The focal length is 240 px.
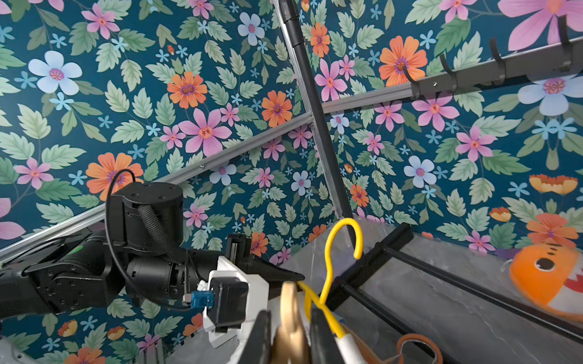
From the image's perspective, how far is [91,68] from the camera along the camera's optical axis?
55.7 centimetres

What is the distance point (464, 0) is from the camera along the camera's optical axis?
42.8 cm

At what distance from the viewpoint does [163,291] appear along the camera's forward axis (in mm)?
268

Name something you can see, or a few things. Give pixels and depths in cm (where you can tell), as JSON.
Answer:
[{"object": "clothespin", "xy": [289, 300], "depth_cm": 8.3}, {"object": "orange hanger", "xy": [424, 338]}]

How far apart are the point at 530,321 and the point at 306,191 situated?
638mm

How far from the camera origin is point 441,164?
23.32 inches

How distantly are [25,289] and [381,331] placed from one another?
0.562 meters

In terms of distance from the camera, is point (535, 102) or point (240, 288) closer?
point (240, 288)

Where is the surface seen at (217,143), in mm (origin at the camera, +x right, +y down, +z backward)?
(-223, -108, -728)

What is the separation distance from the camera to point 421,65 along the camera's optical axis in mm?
530

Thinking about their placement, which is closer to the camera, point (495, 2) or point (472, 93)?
point (495, 2)

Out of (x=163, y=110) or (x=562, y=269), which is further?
(x=163, y=110)

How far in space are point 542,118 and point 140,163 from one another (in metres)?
0.838

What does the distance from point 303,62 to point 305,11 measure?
363 millimetres

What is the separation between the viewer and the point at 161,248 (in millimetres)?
259

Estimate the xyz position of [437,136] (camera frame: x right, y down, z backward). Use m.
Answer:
(0.335, -0.096, -0.573)

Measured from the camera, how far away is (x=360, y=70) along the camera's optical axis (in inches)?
26.07

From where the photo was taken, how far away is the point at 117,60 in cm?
58.2
